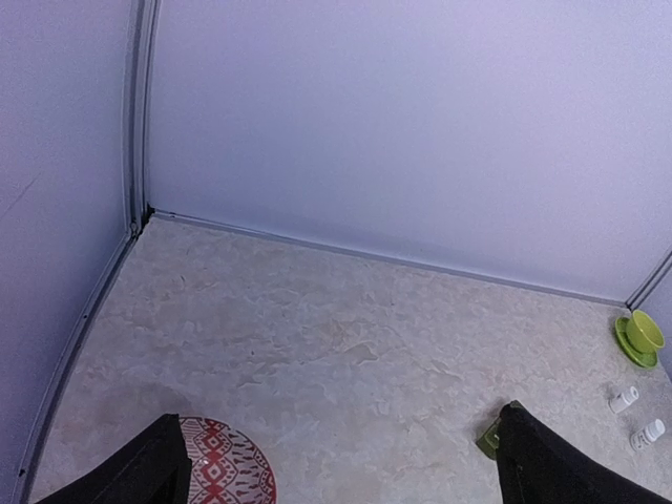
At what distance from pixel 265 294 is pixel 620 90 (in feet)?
2.16

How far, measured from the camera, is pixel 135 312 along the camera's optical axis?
0.40 meters

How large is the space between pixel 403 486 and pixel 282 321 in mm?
247

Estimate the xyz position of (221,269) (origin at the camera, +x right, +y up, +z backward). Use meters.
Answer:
(-0.162, -0.023, -0.502)

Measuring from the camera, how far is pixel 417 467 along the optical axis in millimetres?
351

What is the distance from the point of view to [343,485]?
1.045 ft

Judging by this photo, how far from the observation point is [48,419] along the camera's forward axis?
28.0cm

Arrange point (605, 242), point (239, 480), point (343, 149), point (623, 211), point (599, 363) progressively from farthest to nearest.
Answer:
point (605, 242)
point (623, 211)
point (599, 363)
point (343, 149)
point (239, 480)

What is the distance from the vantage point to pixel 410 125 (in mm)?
504

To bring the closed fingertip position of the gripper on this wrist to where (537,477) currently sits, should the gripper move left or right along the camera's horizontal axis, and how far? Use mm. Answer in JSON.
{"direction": "right", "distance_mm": 48}

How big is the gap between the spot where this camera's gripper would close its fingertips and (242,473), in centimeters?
23.5

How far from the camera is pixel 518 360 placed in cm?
51.8

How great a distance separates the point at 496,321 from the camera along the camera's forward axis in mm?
575

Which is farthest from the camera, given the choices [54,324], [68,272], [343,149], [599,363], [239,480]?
[599,363]

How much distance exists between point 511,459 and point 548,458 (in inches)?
0.78

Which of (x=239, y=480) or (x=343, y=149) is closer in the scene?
(x=239, y=480)

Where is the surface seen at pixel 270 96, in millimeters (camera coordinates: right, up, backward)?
(-90, 212, -467)

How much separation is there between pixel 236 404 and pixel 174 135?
382 mm

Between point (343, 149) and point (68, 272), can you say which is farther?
point (343, 149)

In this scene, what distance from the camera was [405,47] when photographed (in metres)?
0.43

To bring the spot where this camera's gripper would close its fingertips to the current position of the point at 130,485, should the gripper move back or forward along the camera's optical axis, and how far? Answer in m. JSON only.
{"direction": "back", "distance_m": 0.031}

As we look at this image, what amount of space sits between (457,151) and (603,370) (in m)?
0.49

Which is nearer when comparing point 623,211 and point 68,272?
point 68,272

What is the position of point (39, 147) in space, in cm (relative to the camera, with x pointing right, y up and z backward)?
(-27.2, 9.6, -25.3)

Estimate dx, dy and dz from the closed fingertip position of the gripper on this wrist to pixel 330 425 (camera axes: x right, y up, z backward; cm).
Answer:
(-0.9, -13.5, -27.4)

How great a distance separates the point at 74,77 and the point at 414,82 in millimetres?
417

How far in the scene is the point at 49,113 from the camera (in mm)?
255
